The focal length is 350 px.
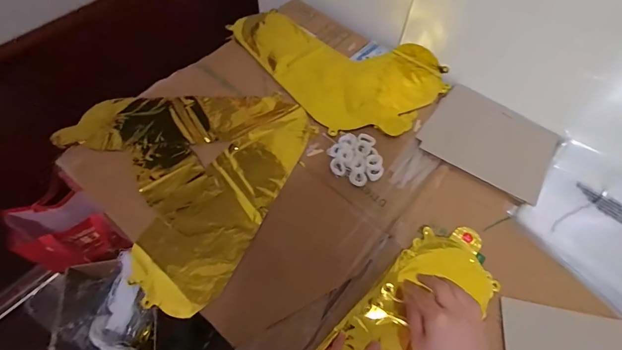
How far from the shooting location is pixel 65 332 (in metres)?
0.902

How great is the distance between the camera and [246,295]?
46.0cm

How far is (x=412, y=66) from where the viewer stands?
678mm

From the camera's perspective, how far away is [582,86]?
57.1 cm

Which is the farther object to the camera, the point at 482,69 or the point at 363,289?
the point at 482,69

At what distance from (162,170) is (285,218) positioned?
20.9cm

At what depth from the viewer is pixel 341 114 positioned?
599 millimetres

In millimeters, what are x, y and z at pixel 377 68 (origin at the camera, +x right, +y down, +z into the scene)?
(129, -208, 675)

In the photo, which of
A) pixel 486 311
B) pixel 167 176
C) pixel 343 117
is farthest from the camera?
pixel 343 117

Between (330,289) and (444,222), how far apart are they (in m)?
0.204

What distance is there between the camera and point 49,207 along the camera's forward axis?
3.033 feet

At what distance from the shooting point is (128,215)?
0.607 m

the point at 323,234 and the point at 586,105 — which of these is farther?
the point at 586,105

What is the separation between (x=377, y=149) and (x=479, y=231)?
0.199 meters

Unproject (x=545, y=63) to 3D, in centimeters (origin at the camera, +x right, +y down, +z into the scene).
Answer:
(39.8, -18.9, 58.8)

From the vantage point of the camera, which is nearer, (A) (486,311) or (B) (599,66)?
(A) (486,311)

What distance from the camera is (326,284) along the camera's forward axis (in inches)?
18.67

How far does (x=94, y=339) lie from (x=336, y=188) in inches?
29.20

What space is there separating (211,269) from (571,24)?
65.9cm

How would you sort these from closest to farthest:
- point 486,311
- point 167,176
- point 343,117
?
1. point 486,311
2. point 167,176
3. point 343,117

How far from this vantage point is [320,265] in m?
0.485

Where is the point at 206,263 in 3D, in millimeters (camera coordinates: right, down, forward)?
(-142, 121, 472)

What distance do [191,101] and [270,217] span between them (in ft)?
0.868
